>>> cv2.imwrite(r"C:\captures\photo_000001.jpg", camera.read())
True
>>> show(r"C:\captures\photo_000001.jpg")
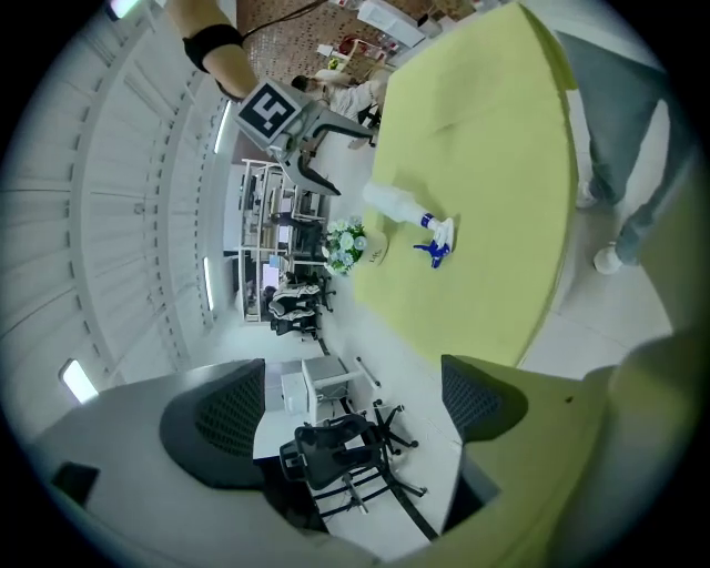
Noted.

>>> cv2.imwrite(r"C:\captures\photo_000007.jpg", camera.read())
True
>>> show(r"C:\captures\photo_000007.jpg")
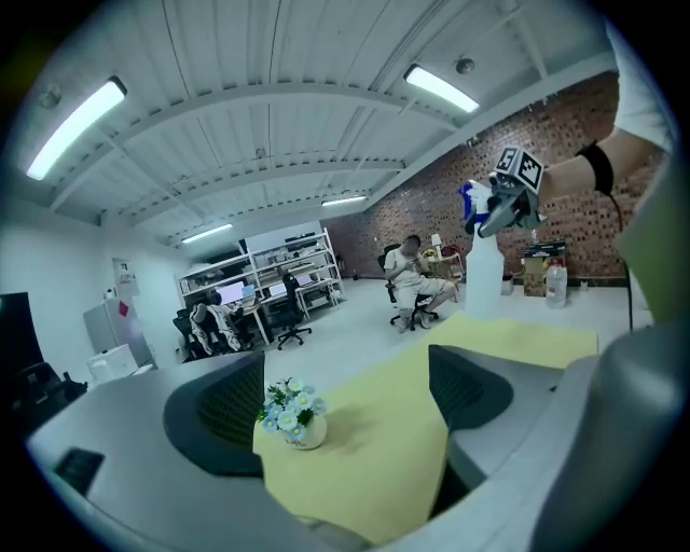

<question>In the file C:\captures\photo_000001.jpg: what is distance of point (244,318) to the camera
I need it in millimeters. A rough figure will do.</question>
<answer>3667mm</answer>
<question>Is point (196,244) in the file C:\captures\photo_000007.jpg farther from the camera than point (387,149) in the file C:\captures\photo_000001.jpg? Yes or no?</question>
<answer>yes</answer>
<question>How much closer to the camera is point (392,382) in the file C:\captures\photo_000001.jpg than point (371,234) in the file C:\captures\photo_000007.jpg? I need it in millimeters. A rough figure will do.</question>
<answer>3500mm</answer>
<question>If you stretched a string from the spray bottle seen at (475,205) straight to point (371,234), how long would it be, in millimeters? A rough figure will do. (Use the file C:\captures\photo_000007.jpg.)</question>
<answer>4878mm</answer>
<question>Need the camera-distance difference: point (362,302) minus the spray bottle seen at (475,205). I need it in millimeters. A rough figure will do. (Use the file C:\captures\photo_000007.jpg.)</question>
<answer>3342mm</answer>
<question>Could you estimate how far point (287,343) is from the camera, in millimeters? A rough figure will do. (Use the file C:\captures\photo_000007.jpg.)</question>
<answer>2515mm</answer>
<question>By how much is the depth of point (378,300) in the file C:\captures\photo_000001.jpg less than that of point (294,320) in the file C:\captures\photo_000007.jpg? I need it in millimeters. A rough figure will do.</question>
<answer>1870mm</answer>
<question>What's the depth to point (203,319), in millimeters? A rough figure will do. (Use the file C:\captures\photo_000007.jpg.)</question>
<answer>1710mm</answer>
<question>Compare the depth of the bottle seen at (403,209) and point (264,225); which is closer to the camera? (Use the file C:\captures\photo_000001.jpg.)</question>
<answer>the bottle seen at (403,209)</answer>
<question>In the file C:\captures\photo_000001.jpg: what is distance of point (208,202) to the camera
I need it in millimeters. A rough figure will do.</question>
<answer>2770mm</answer>
